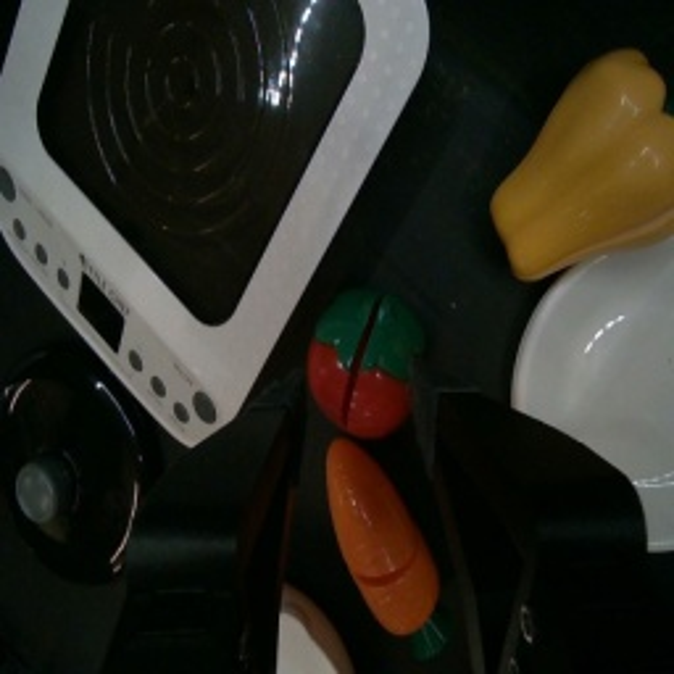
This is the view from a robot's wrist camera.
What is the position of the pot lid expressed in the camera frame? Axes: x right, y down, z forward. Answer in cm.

(-15.9, 5.3, 22.8)

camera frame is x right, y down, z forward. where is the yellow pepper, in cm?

(8.5, -4.4, 14.1)

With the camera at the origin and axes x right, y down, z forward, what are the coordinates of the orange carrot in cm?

(1.6, 6.7, 18.0)

